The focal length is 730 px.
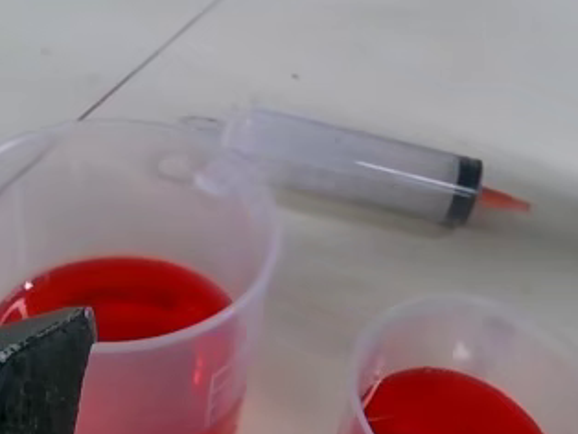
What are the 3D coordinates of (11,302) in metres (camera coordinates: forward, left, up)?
(0.226, 0.087, -0.027)

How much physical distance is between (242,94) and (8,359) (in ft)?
1.242

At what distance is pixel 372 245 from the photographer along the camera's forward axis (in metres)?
0.351

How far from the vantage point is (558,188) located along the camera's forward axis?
0.415m

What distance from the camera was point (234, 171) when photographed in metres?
0.232

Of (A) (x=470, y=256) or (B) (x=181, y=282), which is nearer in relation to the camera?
(B) (x=181, y=282)

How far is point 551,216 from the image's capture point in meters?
0.393

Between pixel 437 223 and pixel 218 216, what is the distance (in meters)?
0.166

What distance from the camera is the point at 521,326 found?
8.66 inches

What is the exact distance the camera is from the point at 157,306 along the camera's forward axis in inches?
9.56

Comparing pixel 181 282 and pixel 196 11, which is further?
pixel 196 11

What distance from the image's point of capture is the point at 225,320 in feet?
0.591

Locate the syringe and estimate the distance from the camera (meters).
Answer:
[358, 168], 0.375 meters

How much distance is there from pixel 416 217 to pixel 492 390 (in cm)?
16.2

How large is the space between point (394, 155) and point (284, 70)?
128mm

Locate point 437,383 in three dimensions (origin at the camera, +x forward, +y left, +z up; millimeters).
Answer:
(226, -47, -53)

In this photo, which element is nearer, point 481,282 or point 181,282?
point 181,282

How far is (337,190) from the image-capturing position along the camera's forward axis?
0.374 metres
